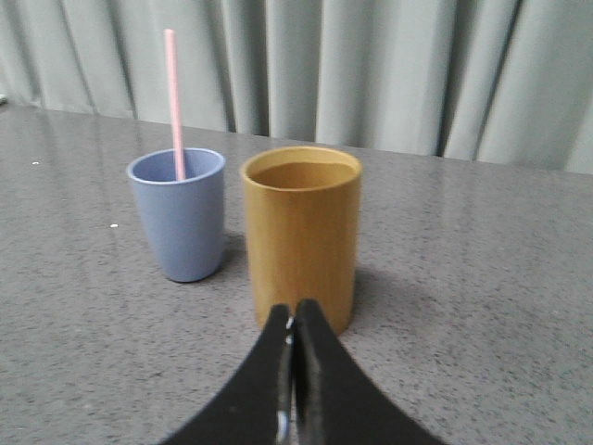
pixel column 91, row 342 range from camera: 347 mm
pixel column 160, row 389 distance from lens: 306 mm
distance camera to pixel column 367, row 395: 72 mm
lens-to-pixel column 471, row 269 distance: 419 mm
